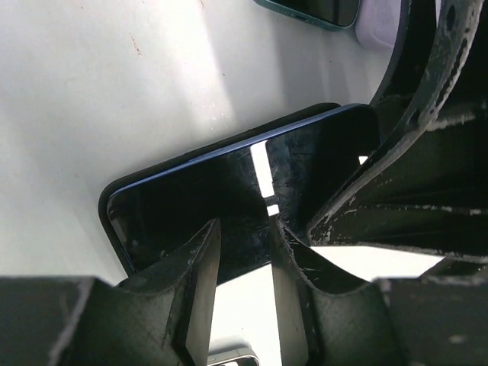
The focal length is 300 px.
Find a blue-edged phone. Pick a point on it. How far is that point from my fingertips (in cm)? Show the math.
Where the fingertips would meet: pixel (242, 220), depth ~ 14.9 cm
Blue-edged phone: pixel (284, 167), depth ~ 16.0 cm
Forward = object depth - fingertip depth = 16.0 - 14.9 = 1.1 cm
Right of the fingertips ~ 2.2 cm
Down from the fingertips ~ -2.7 cm
Distance = sqrt(forward**2 + right**2 + down**2) = sqrt(1.1**2 + 2.2**2 + (-2.7)**2) = 3.7 cm
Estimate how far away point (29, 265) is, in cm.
13.7
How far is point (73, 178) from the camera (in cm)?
13.8
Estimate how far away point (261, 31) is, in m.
0.163
